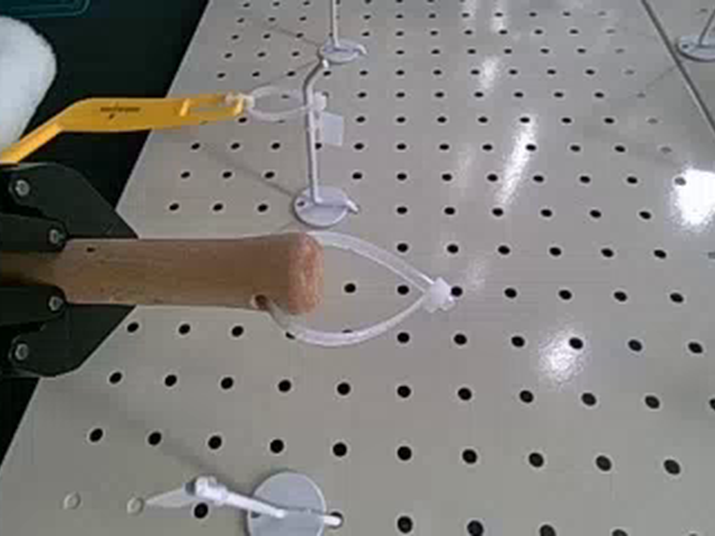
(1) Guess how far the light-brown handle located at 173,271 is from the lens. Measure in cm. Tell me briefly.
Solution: The light-brown handle located at 173,271 lies at roughly 10.6 centimetres from the camera.
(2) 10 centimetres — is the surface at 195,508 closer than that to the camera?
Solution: No
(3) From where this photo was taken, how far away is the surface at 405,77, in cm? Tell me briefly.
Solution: The distance between the lens and the surface at 405,77 is 37.9 centimetres.
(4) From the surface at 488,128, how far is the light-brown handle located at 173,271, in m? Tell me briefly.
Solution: From the surface at 488,128 to the light-brown handle located at 173,271 it is 0.288 metres.
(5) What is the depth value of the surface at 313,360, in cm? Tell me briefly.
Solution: The surface at 313,360 is at a depth of 24.2 centimetres.
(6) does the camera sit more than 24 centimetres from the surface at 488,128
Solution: Yes
